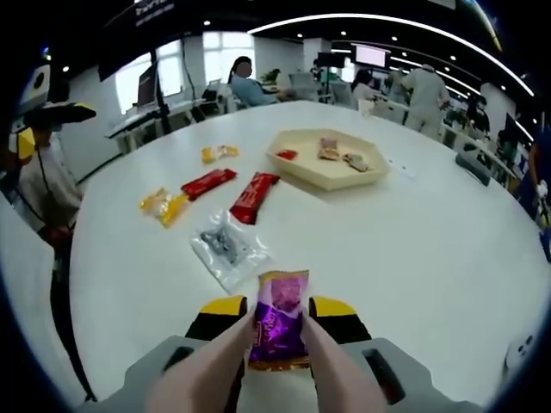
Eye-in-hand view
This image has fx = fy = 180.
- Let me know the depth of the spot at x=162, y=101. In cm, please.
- 65.7 centimetres
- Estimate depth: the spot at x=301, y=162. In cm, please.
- 30.4 centimetres
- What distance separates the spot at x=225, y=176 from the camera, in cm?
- 26.4 centimetres
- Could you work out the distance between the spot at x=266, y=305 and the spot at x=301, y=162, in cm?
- 24.6 centimetres
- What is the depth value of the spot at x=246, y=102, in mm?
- 1629 millimetres
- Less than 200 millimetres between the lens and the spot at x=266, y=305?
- yes
